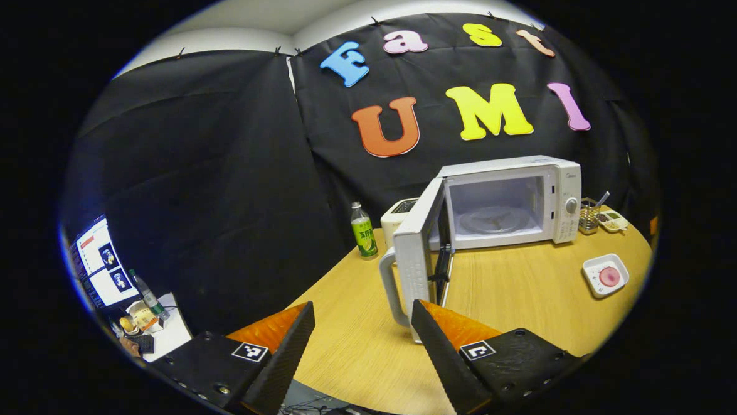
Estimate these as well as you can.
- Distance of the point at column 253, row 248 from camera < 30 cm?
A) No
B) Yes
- A
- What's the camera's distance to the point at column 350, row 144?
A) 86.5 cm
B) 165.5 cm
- A
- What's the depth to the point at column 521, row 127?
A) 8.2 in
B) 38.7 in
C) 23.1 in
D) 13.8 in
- C
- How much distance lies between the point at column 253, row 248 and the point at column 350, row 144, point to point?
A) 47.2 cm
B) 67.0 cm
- B
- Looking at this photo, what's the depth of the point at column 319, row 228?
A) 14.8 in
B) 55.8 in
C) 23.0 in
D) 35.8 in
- D
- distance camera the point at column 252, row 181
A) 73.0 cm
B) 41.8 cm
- A
